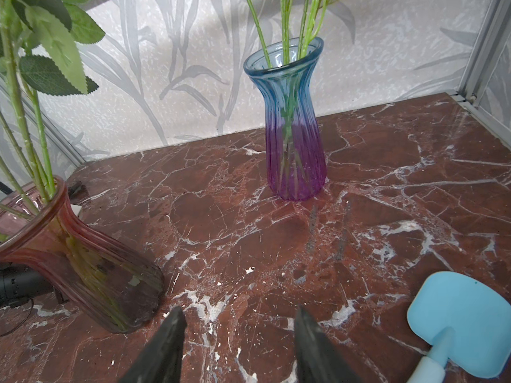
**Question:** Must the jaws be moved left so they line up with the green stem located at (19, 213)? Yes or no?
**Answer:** yes

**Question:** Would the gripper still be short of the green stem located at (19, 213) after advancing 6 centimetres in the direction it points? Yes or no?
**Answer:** yes

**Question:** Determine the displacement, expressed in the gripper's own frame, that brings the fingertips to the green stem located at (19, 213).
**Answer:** left by 23.3 centimetres, then down by 3.6 centimetres, then forward by 14.1 centimetres

